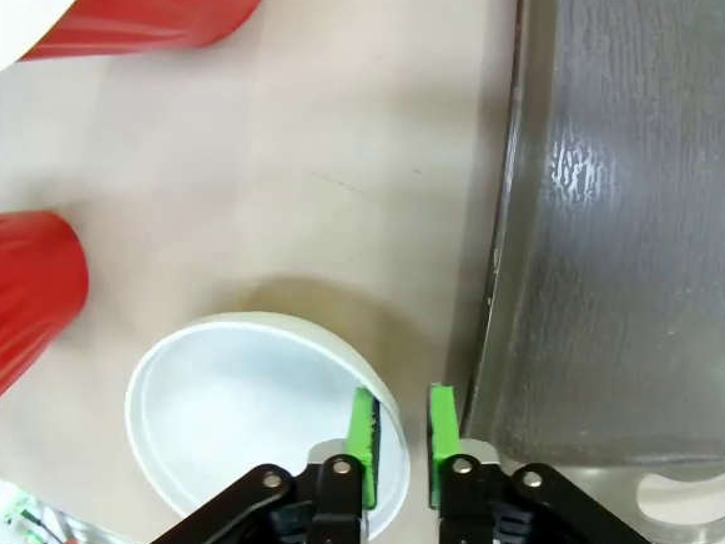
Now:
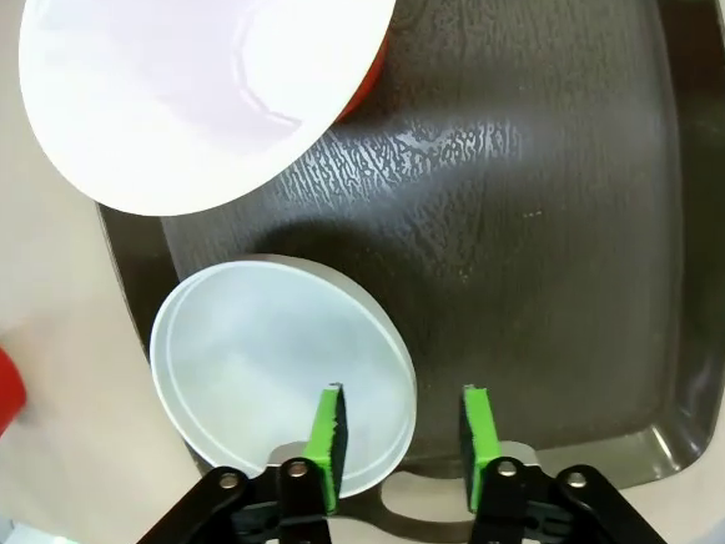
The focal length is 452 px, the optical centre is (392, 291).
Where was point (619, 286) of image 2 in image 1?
out of view
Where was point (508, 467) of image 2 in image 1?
on the gripper
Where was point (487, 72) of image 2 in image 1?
out of view
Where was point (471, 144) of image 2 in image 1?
out of view
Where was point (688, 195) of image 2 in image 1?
out of view
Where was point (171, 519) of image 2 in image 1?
on the gripper
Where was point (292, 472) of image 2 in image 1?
on the gripper
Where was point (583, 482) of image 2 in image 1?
on the gripper
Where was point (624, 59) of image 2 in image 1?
out of view
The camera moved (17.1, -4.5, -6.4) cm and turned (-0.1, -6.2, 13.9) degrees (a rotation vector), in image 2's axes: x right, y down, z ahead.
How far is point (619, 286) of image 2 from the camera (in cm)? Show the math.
Same point in image 1: out of view, so can't triangulate
Estimated depth ≈ 19.3 cm
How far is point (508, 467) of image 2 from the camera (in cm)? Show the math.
Same point in image 1: it moves with the camera, so can't triangulate
Estimated depth ≈ 11.0 cm
